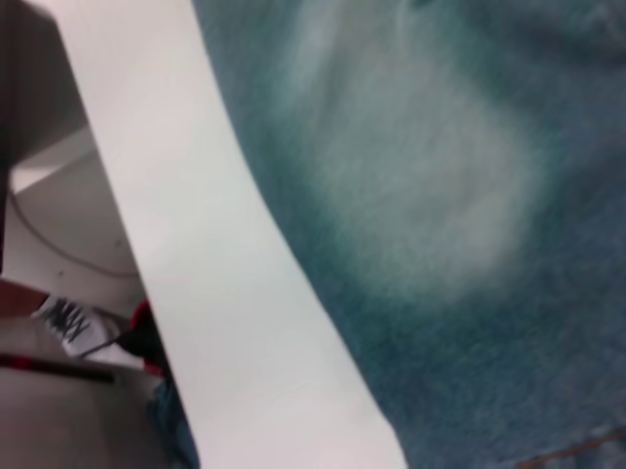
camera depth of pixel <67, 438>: 58 cm
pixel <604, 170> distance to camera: 24 cm
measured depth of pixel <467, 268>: 25 cm
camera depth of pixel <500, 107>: 26 cm
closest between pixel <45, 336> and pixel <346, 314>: pixel <346, 314>
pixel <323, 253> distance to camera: 27 cm
